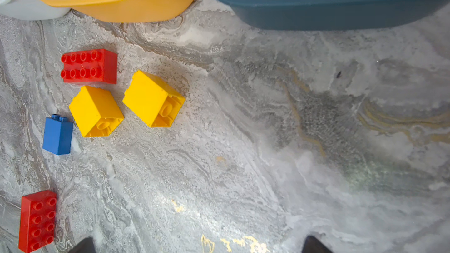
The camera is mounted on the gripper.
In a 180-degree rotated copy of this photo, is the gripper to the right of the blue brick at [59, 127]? no
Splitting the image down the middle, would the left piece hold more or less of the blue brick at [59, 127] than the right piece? more
